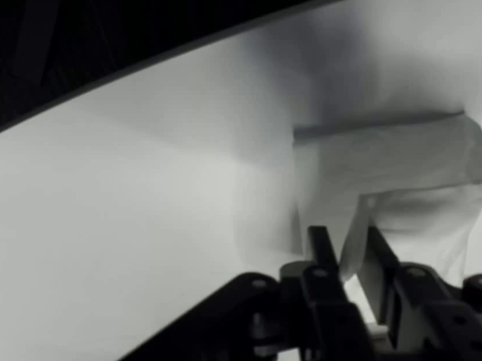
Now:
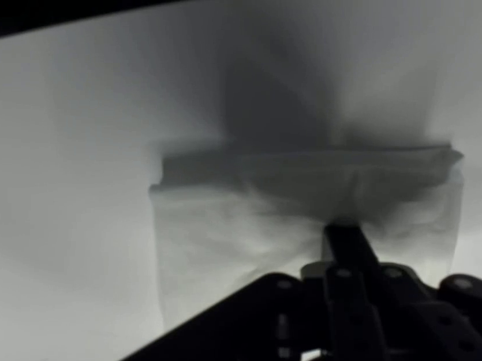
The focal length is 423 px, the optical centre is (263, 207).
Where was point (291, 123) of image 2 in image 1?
[352, 101]
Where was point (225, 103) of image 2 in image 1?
[297, 93]
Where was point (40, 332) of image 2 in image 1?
[172, 274]
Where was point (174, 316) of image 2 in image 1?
[270, 255]
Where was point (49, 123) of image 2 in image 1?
[164, 127]
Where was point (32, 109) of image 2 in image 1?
[150, 119]
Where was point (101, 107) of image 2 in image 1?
[201, 110]
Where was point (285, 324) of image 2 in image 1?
on the gripper
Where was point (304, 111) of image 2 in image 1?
[362, 90]
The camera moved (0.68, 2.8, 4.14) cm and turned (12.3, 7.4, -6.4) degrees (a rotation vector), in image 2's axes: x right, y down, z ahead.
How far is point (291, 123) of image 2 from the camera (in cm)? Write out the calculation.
Same point in image 1: (352, 101)
Lens distortion: small
Without the rotation = (352, 101) rotated by (-12.3, -7.4, 6.4) degrees = (300, 202)
Disparity in y = 202 - 123 = 79 px
Pixels from centre = 202 - 207 = -5 px
Depth = (focal length · move down - pixels from centre · move ahead) / disparity = (423 · 2.8 - (-5) · 4.14) / 79 = (1184.4 - (-20.7)) / 79 = 1205.1 / 79 = 15.3 cm
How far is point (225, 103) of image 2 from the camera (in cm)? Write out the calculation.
Same point in image 1: (297, 93)
Lens distortion: small
Without the rotation = (297, 93) rotated by (-12.3, -7.4, 6.4) degrees = (249, 188)
Disparity in y = 188 - 103 = 85 px
Pixels from centre = 188 - 207 = -19 px
Depth = (focal length · move down - pixels from centre · move ahead) / disparity = (423 · 2.8 - (-19) · 4.14) / 85 = (1184.4 - (-78.66)) / 85 = 1263.06 / 85 = 14.9 cm
